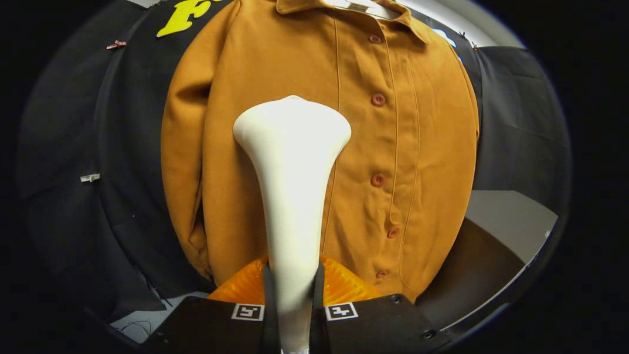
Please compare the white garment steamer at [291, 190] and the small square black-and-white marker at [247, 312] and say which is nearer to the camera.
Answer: The small square black-and-white marker is closest.
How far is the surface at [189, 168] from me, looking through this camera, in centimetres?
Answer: Roughly 16.8 centimetres.
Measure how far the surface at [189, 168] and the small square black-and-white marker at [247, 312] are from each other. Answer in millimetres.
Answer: They're about 168 millimetres apart.
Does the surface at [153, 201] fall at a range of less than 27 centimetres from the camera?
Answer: No.
